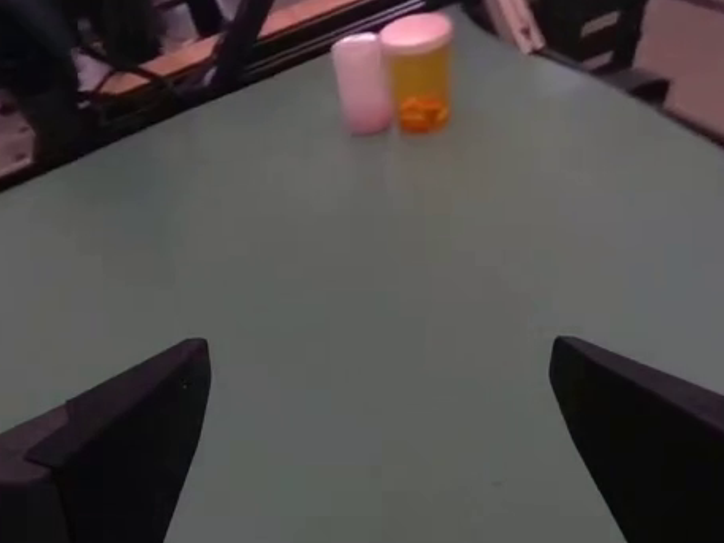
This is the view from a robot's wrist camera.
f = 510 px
the pale bottle at (360, 84) / the orange bottle at (419, 75) distance = 4 centimetres.
distance from pixel (251, 363) to pixel (384, 418) = 7 centimetres.
depth of pixel (251, 363) = 26 centimetres.
the orange bottle at (419, 75) camera depth = 33 centimetres.
the pale bottle at (360, 84) z-depth = 35 centimetres.
straight-line distance pixel (165, 309) to pixel (615, 529) = 24 centimetres.
direct distance pixel (514, 75)–pixel (672, 197) = 16 centimetres.
less depth (pixel (165, 309) vs pixel (235, 447)) = Pixel (235, 447).
